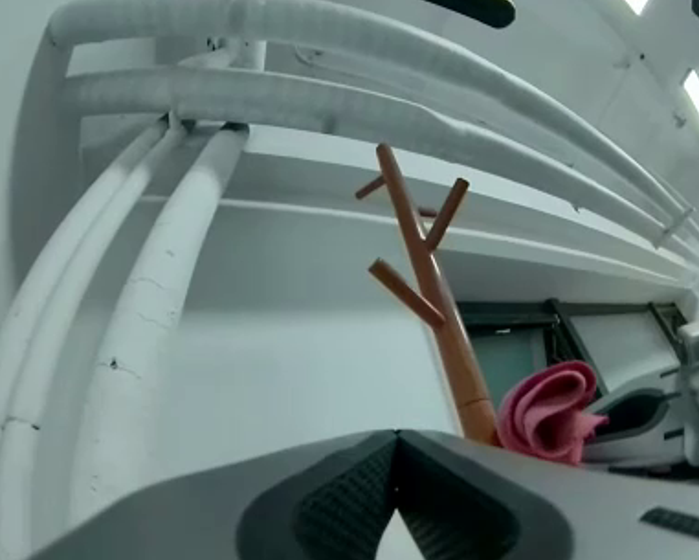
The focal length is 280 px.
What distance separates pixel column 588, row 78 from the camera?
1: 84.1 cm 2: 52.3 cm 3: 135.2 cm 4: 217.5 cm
3
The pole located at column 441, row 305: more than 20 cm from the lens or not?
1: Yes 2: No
1
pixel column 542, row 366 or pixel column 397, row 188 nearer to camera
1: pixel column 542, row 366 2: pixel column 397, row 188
2
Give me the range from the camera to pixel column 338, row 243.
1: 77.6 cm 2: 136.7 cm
1
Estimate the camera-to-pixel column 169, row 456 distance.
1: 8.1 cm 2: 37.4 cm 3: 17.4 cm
2
